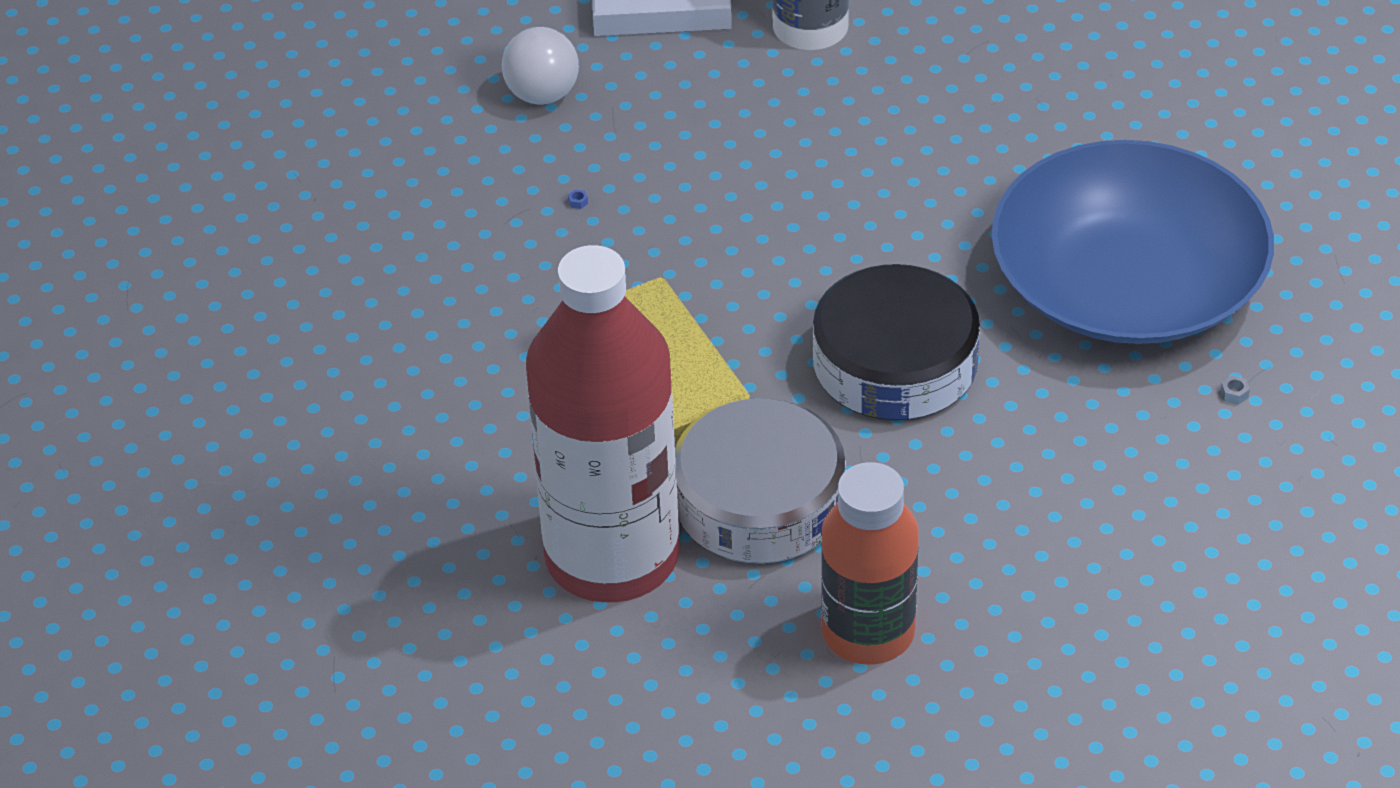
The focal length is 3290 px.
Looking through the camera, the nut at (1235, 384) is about 1.68 m away.
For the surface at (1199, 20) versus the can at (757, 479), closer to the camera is the can at (757, 479).
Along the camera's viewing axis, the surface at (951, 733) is 1.54 m out.
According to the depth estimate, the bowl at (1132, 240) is 1.75 m from the camera.
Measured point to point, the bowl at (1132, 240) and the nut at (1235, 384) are 0.11 m apart.
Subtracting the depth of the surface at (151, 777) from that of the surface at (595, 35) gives 0.34 m.
